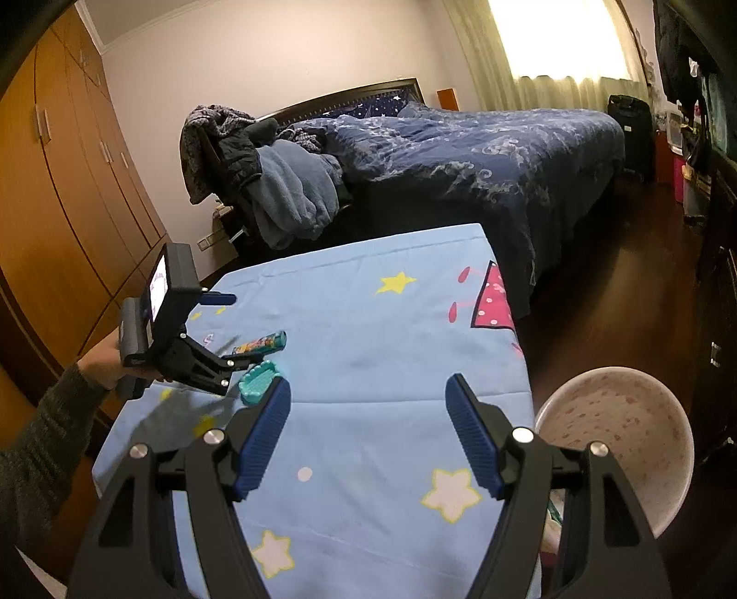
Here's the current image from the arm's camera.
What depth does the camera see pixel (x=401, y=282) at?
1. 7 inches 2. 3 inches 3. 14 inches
3

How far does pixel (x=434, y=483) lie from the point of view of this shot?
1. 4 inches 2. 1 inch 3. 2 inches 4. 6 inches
4

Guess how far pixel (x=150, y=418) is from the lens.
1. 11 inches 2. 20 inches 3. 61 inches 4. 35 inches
1

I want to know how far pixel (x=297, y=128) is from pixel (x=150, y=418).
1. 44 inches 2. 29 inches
1

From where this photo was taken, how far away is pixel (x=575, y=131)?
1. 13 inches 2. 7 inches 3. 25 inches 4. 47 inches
3

